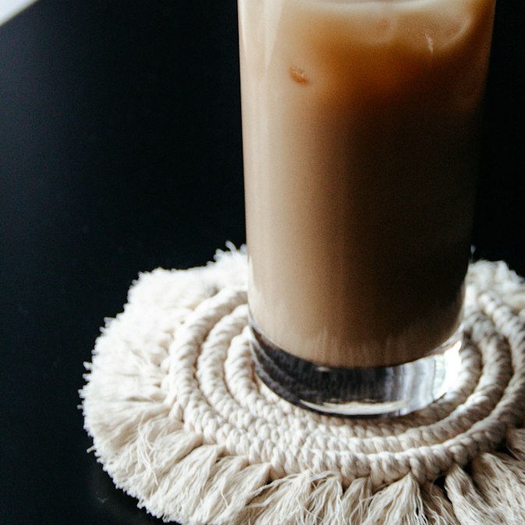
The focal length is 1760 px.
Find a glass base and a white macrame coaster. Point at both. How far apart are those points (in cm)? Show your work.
Glass base: at (360, 381), depth ≈ 49.8 cm
White macrame coaster: at (344, 465), depth ≈ 47.5 cm
Offset in the image plane ≈ 2.1 cm
Depth offset = 49.8 - 47.5 = 2.3 cm
Straight-line distance = sqrt(offset in the image plane^2 + depth offset^2) = sqrt(2.1^2 + 2.3^2) = 3.1 cm
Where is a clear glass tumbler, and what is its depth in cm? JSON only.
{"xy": [360, 108], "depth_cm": 45.7}
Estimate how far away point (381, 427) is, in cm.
49.4
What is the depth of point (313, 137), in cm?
46.5
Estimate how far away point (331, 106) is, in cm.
45.8
